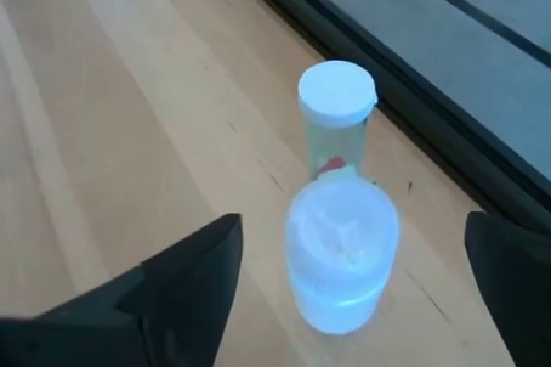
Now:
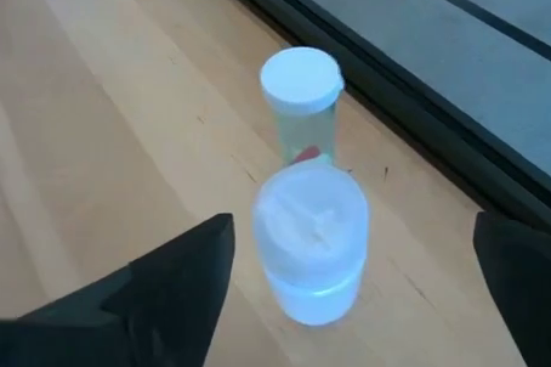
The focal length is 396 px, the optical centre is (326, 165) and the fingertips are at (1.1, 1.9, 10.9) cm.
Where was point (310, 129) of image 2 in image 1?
[340, 141]
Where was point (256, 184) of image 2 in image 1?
[285, 193]
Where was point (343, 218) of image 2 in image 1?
[372, 232]
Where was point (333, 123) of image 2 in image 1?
[363, 136]
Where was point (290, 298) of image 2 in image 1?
[313, 306]
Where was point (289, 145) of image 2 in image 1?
[317, 155]
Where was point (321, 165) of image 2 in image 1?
[354, 179]
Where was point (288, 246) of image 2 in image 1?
[318, 257]
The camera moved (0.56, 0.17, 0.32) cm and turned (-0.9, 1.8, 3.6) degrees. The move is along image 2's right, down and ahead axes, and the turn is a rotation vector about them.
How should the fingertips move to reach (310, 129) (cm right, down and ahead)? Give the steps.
Match in image 1: (340, 141)
Lens distortion: small
Without the rotation = (340, 141) rotated by (0.9, -1.8, -3.6) degrees = (326, 134)
Shift in x = 326 - 310 = 16 px
Pixels from centre = 326 - 326 = 0 px
Depth = (focal length * move right - pixels from centre * move ahead) / shift = (396 * 0.56 - 0 * 0.32) / 16 = (221.76 - 0) / 16 = 221.76 / 16 = 13.9 cm
Right of the camera = (x - centre x) * depth / focal length = (310 - 326) * 13.9 / 396 = -0.6 cm
Down from the camera = (y - centre y) * depth / focal length = (129 - 165) * 13.9 / 396 = -1.3 cm
From the fingertips = (right, down, depth) - fingertips = (-0.6, -1.3, 13.9) - (1.1, 1.9, 10.9) = (-1.7, -3.2, 3.0) cm
If I closed now, would that point be between the fingertips? no
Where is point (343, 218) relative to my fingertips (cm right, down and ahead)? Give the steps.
Match in image 1: (372, 232)
Lens distortion: small
Without the rotation = (372, 232) rotated by (0.9, -1.8, -3.6) degrees = (363, 223)
Shift in x = 363 - 343 = 20 px
Pixels from centre = 363 - 326 = 37 px
Depth = (focal length * move right - pixels from centre * move ahead) / shift = (396 * 0.56 - 37 * 0.32) / 20 = (221.76 - 11.84) / 20 = 209.92 / 20 = 10.5 cm
Right of the camera = (x - centre x) * depth / focal length = (343 - 326) * 10.5 / 396 = 0.5 cm
Down from the camera = (y - centre y) * depth / focal length = (218 - 165) * 10.5 / 396 = 1.4 cm
From the fingertips = (right, down, depth) - fingertips = (0.5, 1.4, 10.5) - (1.1, 1.9, 10.9) = (-0.6, -0.5, -0.4) cm
If I closed now, would that point be between the fingertips? yes
